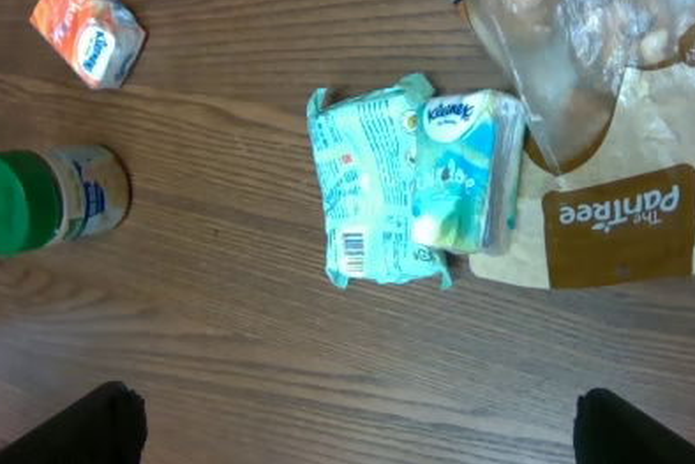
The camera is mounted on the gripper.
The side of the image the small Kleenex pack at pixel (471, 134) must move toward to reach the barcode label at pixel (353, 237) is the left.
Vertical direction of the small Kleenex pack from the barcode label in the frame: up
